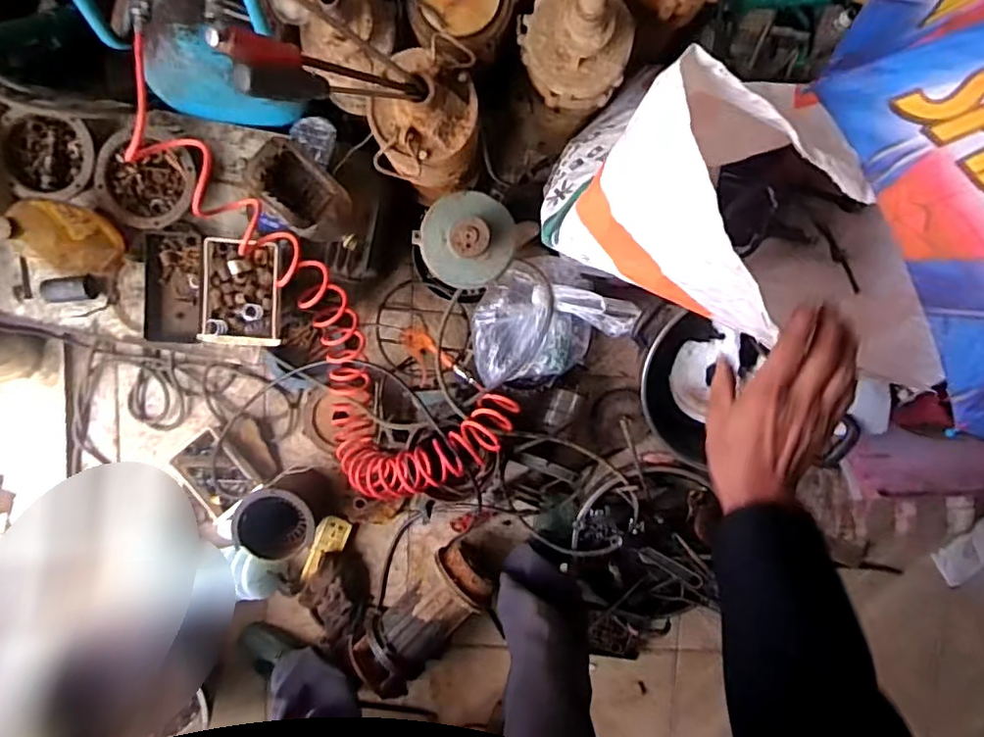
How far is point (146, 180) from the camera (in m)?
0.906
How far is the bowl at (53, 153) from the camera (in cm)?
91.0
